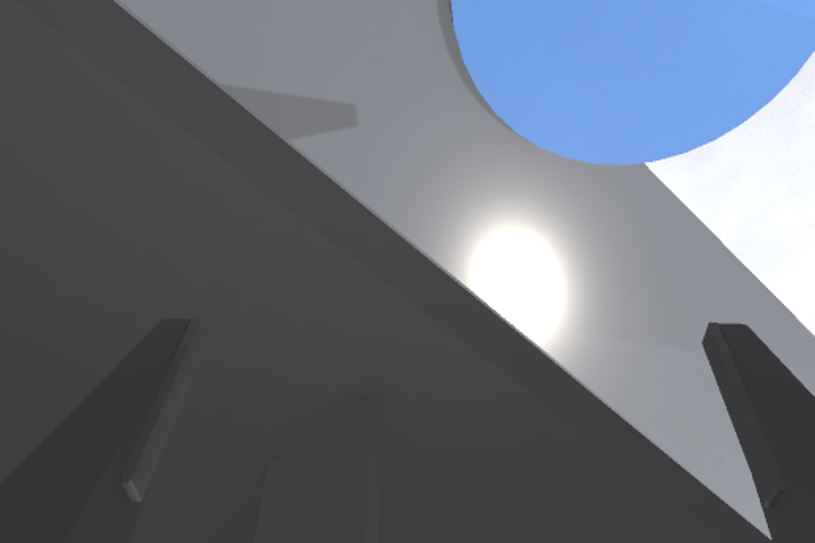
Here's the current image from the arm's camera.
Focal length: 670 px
Looking down the gripper's axis, how far ahead of the tips is the coaster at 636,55, in centimeters? A rough figure will do. Reply in plain English. Answer: The remaining forward travel before the fingers are even with the coaster is 8 cm.
What left-right shift would put the TCP in line with the coaster, in centimeters? A rough figure will do. Reply in plain English. Answer: To be in line with the coaster, the fingertips should slide 5 cm to the right.
Where does the surface at 617,298 sit, left or right, with respect to the gripper? Reply in plain English. Answer: To line up with the surface at 617,298, the gripper must shift right.
If I wanted my jaws lined up with the surface at 707,11, how far would I slide sideways, in centimeters? A rough figure will do. Reply in plain English. Answer: Measured sideways from the fingers, the position of the surface at 707,11 is 6 cm to the right.
What's the approach distance from the fingertips to the surface at 617,298, in centimeters? A rough figure will do. Reply in plain English. Answer: To be level with the surface at 617,298, the gripper must still advance 9 cm.
